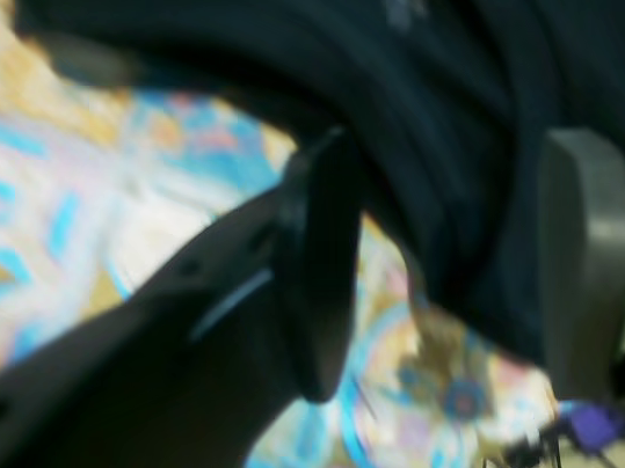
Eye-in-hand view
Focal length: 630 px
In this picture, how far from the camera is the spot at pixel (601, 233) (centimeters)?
7.9 cm
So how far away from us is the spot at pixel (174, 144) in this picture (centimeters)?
21.3 cm
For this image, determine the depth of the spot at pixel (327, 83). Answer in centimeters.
19.0 cm
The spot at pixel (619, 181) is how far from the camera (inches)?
3.3 in
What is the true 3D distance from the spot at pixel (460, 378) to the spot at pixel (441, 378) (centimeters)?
0.7 cm
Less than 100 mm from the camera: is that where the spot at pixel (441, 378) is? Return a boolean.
false
